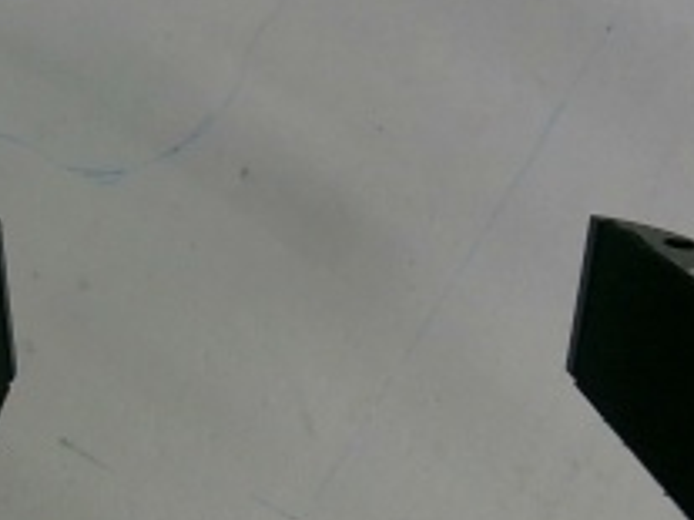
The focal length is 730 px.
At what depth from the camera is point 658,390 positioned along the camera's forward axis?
96mm

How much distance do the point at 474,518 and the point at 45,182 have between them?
0.465 feet

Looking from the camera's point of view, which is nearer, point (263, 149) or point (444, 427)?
point (263, 149)

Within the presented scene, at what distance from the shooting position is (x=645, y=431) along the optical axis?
3.90 inches

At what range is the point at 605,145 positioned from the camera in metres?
0.191

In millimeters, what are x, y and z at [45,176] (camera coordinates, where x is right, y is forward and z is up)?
(-75, 172, 21)

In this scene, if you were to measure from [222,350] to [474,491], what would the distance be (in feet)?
0.249

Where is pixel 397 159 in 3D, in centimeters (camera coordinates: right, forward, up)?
(1.2, 18.4, 2.5)

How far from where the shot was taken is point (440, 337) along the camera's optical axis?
0.637 feet

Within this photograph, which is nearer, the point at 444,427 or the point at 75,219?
the point at 75,219

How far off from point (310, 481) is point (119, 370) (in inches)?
2.28

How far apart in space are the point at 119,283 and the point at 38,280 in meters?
0.021

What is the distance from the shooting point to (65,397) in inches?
7.20

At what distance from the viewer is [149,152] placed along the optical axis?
0.175 meters

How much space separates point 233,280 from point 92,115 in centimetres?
5.4

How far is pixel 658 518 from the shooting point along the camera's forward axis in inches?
8.33

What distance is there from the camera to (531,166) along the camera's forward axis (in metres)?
0.189

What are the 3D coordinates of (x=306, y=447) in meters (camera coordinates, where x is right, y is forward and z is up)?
(-0.011, 0.195, -0.049)

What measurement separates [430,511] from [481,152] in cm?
9.4

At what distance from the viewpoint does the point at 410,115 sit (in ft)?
0.599

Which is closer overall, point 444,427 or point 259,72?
point 259,72
